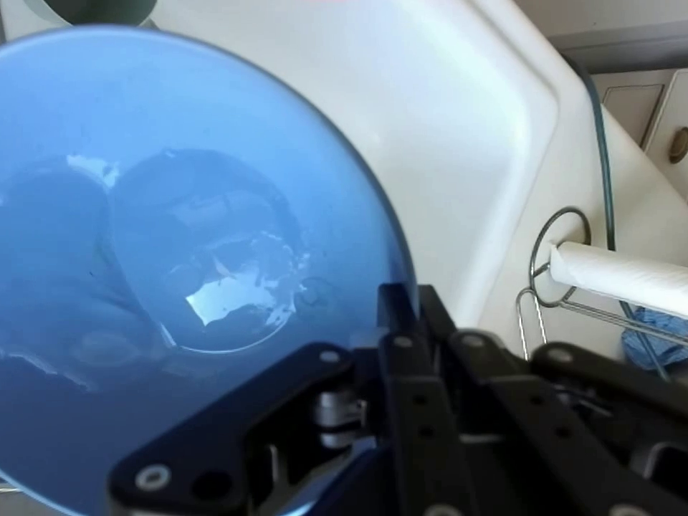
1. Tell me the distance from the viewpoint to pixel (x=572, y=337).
786 mm
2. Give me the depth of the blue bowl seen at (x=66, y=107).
165 mm
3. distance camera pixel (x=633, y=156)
803 mm
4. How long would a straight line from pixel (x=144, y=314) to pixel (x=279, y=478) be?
131 mm
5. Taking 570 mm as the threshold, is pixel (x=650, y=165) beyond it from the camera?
yes
